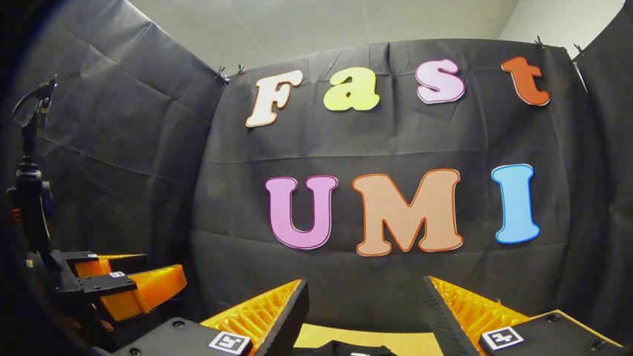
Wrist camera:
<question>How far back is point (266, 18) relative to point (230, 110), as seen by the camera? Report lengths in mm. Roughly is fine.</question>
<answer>695 millimetres.</answer>
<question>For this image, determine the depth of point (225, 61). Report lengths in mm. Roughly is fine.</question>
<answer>2445 millimetres.</answer>
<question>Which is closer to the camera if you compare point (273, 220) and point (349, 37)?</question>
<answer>Point (273, 220).</answer>
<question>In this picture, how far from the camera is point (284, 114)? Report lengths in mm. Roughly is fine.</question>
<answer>1024 millimetres.</answer>
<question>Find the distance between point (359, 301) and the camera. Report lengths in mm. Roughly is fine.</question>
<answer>718 millimetres.</answer>
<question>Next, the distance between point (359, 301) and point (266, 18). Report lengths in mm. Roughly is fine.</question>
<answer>2551 millimetres.</answer>
